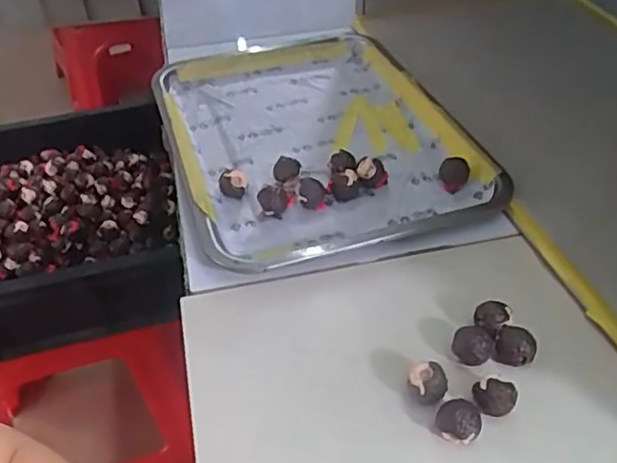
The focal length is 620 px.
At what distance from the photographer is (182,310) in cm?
45.8

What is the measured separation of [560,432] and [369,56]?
486 mm

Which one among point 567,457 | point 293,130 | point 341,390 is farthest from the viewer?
point 293,130

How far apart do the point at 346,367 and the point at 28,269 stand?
54.0cm

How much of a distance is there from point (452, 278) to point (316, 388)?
5.49 inches

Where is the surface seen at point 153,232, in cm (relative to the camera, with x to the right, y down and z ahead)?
(-21.6, 0.2, 87.1)

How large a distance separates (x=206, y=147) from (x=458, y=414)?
1.190 feet

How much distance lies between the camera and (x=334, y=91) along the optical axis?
0.688m

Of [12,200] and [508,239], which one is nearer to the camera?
[508,239]

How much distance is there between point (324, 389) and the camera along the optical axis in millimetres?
406

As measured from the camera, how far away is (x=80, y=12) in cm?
157.5

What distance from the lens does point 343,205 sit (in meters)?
0.533

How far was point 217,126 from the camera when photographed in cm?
63.4

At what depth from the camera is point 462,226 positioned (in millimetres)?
502

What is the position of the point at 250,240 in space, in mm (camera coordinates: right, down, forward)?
(-47, 8, 506)

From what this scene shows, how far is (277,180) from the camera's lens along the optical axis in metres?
0.544

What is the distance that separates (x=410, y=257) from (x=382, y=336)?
0.280 feet

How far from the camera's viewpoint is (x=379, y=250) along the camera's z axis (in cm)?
48.8

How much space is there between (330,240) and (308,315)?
7.8cm

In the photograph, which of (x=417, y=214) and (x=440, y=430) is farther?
(x=417, y=214)

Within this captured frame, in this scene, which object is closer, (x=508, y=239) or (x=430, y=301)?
(x=430, y=301)

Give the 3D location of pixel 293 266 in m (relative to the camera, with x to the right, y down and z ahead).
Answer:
(-0.011, 0.026, 0.468)

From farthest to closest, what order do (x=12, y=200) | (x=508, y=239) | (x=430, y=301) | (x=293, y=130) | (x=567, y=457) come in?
(x=12, y=200)
(x=293, y=130)
(x=508, y=239)
(x=430, y=301)
(x=567, y=457)
